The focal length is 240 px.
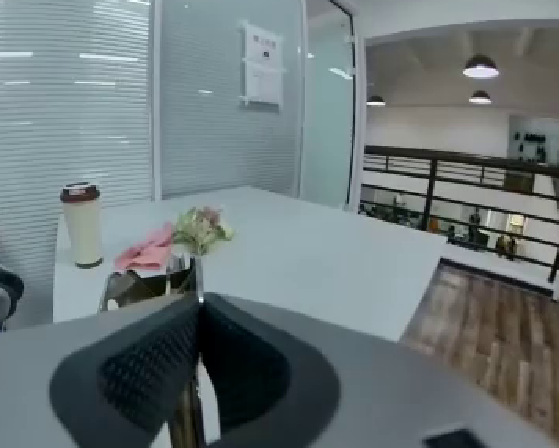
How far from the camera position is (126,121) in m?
0.778

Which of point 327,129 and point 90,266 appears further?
point 327,129

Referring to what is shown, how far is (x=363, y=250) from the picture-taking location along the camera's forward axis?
2.236 feet

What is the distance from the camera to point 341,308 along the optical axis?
44.7cm

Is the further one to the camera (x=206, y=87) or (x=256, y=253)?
(x=206, y=87)

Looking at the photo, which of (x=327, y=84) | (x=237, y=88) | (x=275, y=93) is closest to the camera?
(x=237, y=88)

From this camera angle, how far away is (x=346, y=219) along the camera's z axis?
92.8cm

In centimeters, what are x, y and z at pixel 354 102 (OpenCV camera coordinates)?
(78.9, -113.7, 221.3)

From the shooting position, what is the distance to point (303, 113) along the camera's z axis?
1604mm

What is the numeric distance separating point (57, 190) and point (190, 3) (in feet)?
3.606

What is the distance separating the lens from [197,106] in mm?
1005

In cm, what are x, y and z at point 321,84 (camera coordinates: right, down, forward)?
(38.7, -107.9, 174.3)

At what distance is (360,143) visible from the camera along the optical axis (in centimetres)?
235.5

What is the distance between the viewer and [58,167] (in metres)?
0.628

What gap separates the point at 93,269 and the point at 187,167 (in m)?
0.759

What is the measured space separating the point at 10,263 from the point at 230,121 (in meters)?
1.265

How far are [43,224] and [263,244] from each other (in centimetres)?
86.4

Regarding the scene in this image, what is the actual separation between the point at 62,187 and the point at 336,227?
104.9 cm

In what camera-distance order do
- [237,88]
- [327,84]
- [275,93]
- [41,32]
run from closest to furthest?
[41,32]
[237,88]
[275,93]
[327,84]

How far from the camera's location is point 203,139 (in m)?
1.090

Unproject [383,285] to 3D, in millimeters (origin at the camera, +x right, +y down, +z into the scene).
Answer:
(225, 132, 526)

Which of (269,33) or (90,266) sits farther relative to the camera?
(269,33)

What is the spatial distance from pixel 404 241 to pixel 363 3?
2.614 meters
